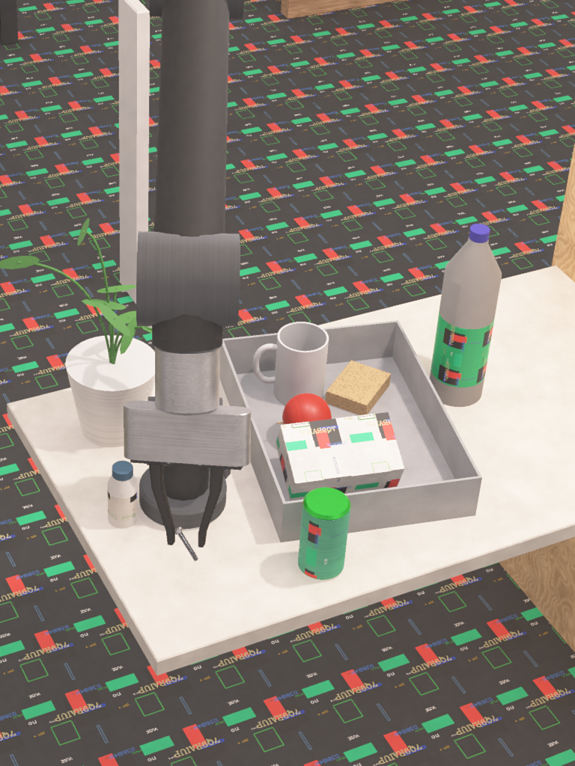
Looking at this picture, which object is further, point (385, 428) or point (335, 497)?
point (385, 428)

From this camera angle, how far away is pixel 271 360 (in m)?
2.652

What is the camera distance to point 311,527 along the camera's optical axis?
2235 mm

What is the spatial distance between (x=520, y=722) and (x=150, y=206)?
196.6cm

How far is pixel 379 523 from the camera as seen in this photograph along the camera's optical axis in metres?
2.375

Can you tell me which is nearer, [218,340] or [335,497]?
[218,340]

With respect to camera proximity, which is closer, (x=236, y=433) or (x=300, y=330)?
(x=236, y=433)

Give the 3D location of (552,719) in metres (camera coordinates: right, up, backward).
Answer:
(0.505, -0.642, -3.096)

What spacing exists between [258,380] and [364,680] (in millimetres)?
794

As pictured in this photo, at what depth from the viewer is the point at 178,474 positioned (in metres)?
2.325

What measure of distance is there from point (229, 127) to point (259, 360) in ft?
7.604

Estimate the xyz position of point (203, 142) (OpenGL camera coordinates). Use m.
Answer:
(-0.090, 0.257, -1.736)

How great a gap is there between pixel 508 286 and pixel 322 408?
23.17 inches

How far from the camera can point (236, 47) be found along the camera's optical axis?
17.272 ft

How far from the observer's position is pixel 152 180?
457.6 cm

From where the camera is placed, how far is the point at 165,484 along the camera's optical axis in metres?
2.347

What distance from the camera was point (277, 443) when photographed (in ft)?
8.044
